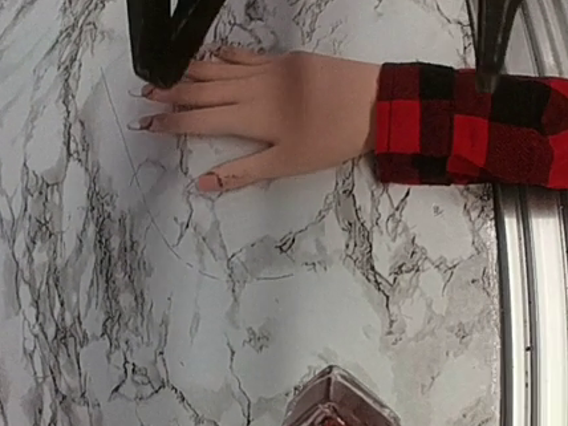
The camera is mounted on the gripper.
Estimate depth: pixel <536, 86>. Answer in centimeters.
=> Pixel <536, 86> sits about 22.4 cm away.
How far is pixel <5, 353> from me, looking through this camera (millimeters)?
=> Roughly 303 mm.
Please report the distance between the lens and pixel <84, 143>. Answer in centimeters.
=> Roughly 33.1 cm.
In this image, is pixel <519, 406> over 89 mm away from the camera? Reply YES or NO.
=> YES
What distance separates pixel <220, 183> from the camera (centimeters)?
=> I'd estimate 27.5 cm.
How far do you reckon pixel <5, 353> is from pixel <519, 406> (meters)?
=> Looks like 0.374 m.
